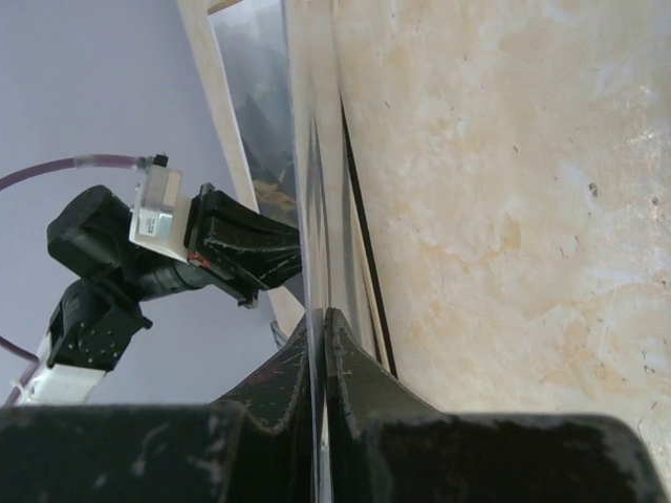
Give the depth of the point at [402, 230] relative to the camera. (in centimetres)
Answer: 34.9cm
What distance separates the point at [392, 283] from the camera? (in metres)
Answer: 0.394m
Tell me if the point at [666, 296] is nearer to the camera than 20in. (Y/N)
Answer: Y
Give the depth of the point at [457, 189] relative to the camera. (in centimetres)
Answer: 27.4cm
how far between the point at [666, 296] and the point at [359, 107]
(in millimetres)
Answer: 239mm
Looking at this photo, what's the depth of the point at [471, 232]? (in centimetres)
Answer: 27.6cm
